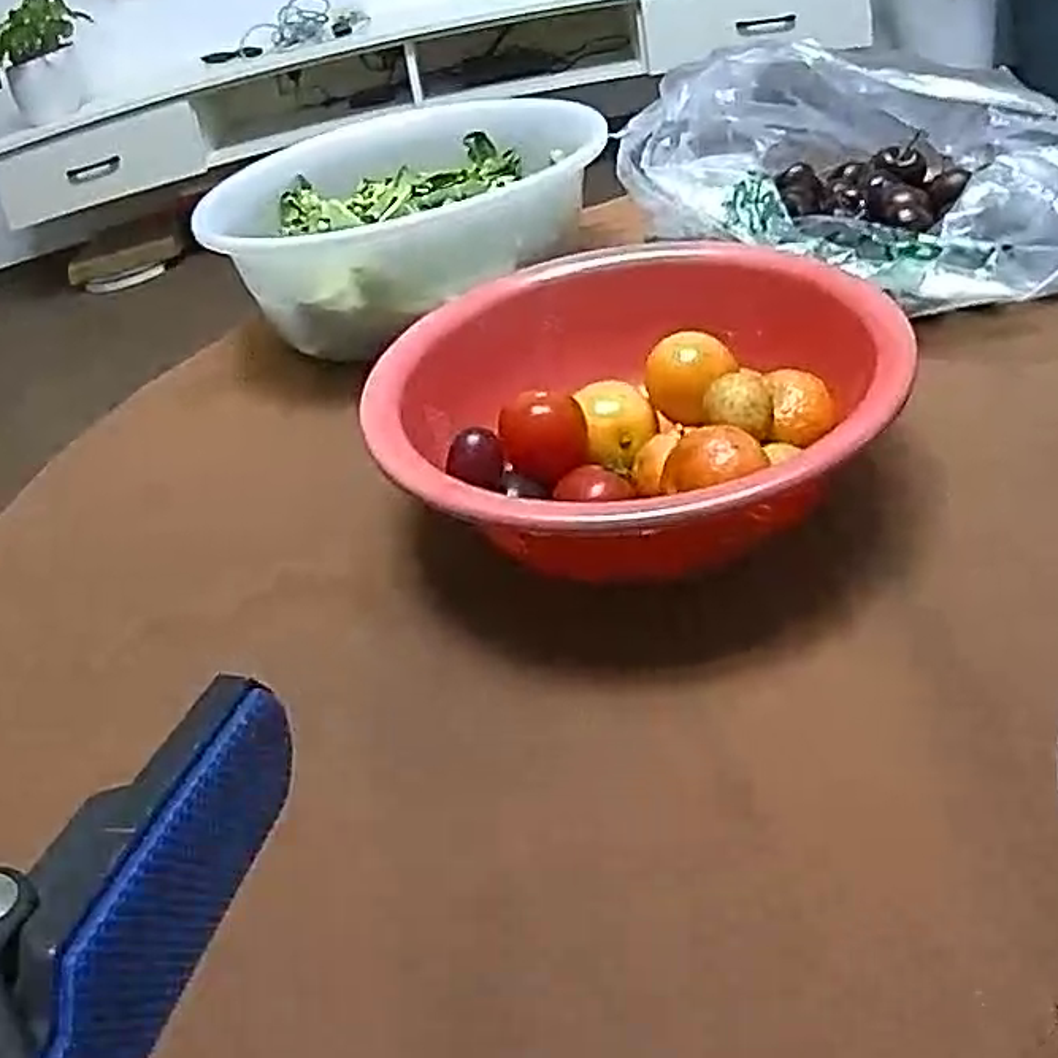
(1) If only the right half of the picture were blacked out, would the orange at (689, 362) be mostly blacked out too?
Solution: yes
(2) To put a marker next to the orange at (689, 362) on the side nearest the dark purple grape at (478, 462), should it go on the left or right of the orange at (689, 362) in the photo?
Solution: left
